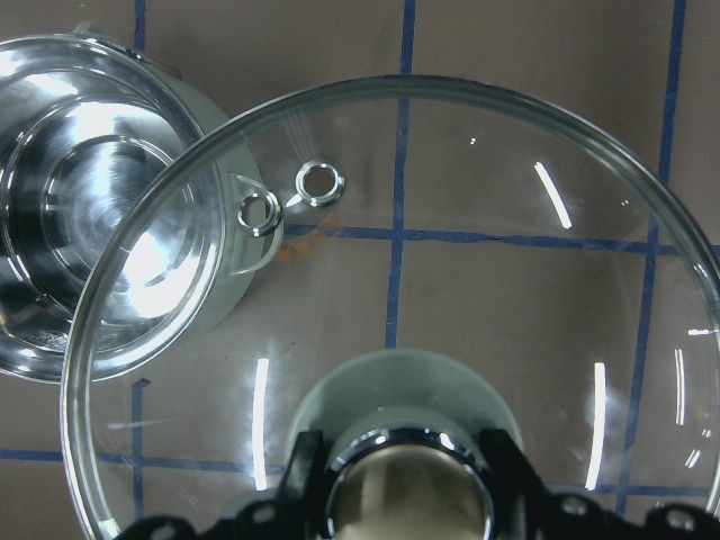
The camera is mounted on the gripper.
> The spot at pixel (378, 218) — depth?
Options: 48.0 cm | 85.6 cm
48.0 cm
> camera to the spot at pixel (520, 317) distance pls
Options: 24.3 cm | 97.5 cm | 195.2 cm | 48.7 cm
48.7 cm
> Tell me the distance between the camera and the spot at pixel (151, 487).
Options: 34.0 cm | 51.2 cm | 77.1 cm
51.2 cm
